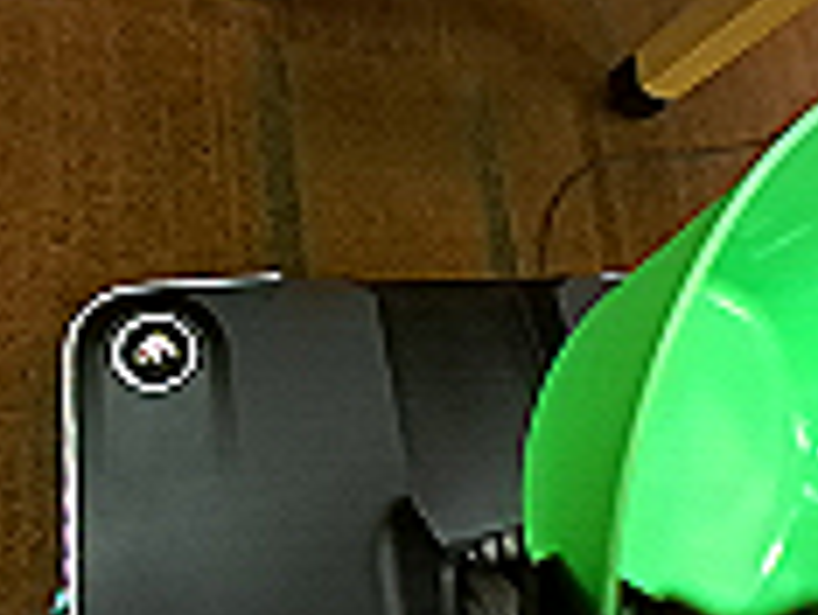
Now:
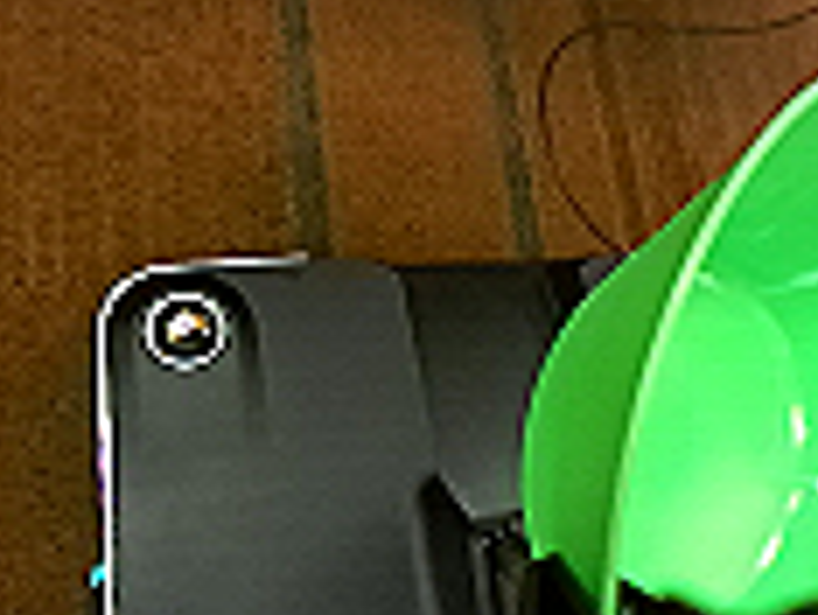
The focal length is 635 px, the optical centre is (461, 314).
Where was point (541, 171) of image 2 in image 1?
[520, 183]
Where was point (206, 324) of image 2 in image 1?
[177, 345]
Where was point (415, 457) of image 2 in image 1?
[387, 479]
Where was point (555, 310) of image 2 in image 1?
[530, 328]
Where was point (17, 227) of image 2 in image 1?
out of view
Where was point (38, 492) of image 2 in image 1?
[1, 509]
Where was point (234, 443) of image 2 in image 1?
[202, 466]
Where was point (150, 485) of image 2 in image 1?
[115, 510]
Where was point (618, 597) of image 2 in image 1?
on the gripper
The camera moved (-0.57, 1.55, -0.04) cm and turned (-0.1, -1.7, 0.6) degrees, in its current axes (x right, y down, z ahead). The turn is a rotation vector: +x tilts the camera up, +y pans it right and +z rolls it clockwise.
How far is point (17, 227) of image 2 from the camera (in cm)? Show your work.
Same point in image 1: out of view, so can't triangulate
Depth by eye ≈ 67.0 cm
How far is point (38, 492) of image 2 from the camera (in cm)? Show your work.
Same point in image 1: (1, 509)
Lens distortion: small
Without the rotation = (1, 509) rotated by (0.1, 1.7, -0.6) degrees = (31, 508)
Disparity in y = 508 - 492 = 16 px
Pixels from centre = 508 - 314 = 194 px
Depth = (focal length * move down - pixels from centre * move ahead) / disparity = (635 * 1.55 - 194 * (-0.04)) / 16 = (984.25 - (-7.76)) / 16 = 992.01 / 16 = 62.0 cm
